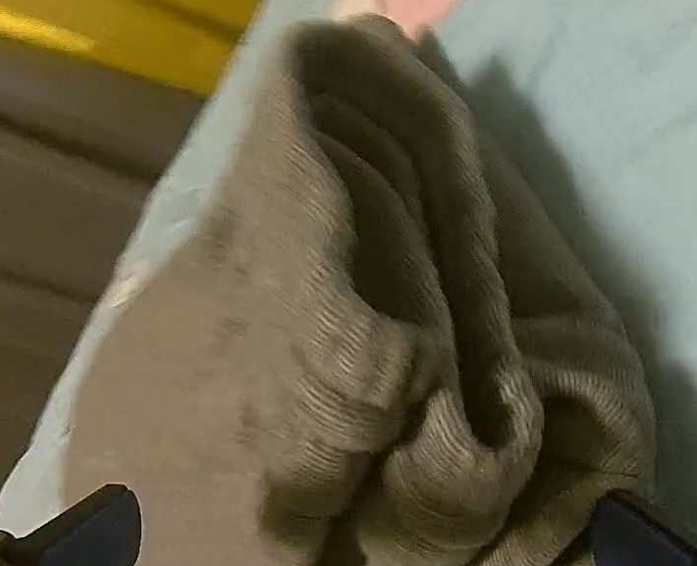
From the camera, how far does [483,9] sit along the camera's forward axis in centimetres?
30.8

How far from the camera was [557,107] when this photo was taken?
25.5 centimetres

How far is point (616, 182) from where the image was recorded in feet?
0.726

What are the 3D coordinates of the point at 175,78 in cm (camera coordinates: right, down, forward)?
(-31.7, -37.6, 129.4)

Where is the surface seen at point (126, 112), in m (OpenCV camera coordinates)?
(-0.419, -0.325, 1.328)

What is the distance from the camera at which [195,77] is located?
4.261ft

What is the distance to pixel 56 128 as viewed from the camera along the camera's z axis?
1.303m

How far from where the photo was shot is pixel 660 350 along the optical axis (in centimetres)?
18.6

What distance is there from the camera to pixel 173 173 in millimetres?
623

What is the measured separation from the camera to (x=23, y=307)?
57.85 inches

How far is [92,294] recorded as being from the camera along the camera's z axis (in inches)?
58.78

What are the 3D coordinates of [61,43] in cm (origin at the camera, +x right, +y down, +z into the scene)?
(-51.5, -43.6, 121.2)
